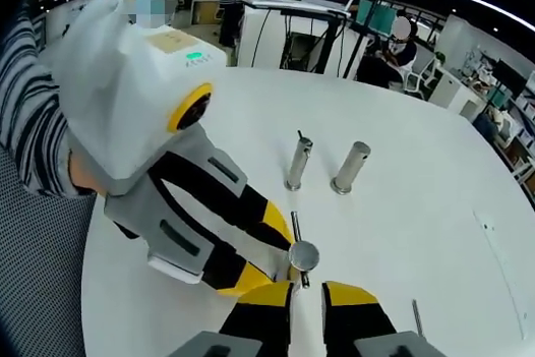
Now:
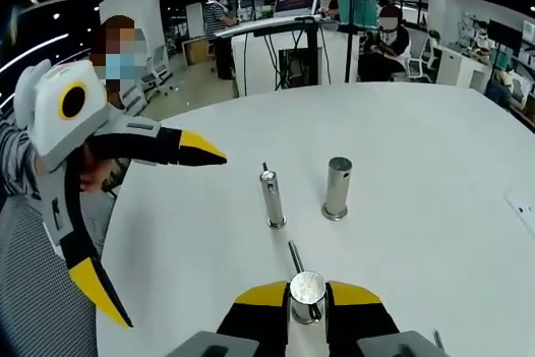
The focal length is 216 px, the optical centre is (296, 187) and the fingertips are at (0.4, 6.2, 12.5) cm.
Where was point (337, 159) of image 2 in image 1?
[359, 143]
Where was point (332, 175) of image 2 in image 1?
[353, 155]
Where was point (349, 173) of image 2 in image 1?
[367, 156]
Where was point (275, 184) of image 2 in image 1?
[309, 150]
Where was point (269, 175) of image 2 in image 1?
[308, 141]
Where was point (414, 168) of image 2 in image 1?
[405, 169]
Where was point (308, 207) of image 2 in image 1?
[319, 178]
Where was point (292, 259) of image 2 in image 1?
[292, 228]
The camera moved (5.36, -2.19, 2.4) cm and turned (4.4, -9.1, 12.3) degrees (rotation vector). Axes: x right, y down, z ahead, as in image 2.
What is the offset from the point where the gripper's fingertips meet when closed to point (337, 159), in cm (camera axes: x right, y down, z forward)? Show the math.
In image 1: (359, 143)
Lens distortion: small
With the camera's turn undone = (359, 143) rotated by (-4.4, 9.1, -12.3) degrees = (387, 141)
Shift in x = 387 - 337 = 50 px
Pixels from centre = 387 - 296 = 91 px
Depth = (focal length * move right - pixels from centre * move ahead) / shift = (216 * 5.36 - 91 * 2.4) / 50 = (1157.76 - 218.4) / 50 = 939.36 / 50 = 18.8 cm
Right of the camera = (x - centre x) * depth / focal length = (337 - 296) * 18.8 / 216 = 3.6 cm
Down from the camera = (y - centre y) * depth / focal length = (159 - 187) * 18.8 / 216 = -2.4 cm
From the fingertips = (right, down, depth) - fingertips = (3.6, -2.4, 18.8) - (0.4, 6.2, 12.5) = (3.2, -8.6, 6.3) cm
Would closing now pinch that exact spot? no
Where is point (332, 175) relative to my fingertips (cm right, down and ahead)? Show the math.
In image 1: (353, 155)
Lens distortion: small
With the camera's turn undone = (353, 155) rotated by (-4.4, 9.1, -12.3) degrees = (384, 155)
Shift in x = 384 - 332 = 52 px
Pixels from centre = 384 - 296 = 88 px
Depth = (focal length * move right - pixels from centre * move ahead) / shift = (216 * 5.36 - 88 * 2.4) / 52 = (1157.76 - 211.2) / 52 = 946.56 / 52 = 18.2 cm
Right of the camera = (x - centre x) * depth / focal length = (332 - 296) * 18.2 / 216 = 3.0 cm
Down from the camera = (y - centre y) * depth / focal length = (175 - 187) * 18.2 / 216 = -1.0 cm
From the fingertips = (right, down, depth) - fingertips = (3.0, -1.0, 18.2) - (0.4, 6.2, 12.5) = (2.6, -7.2, 5.7) cm
Would closing now pinch that exact spot? no
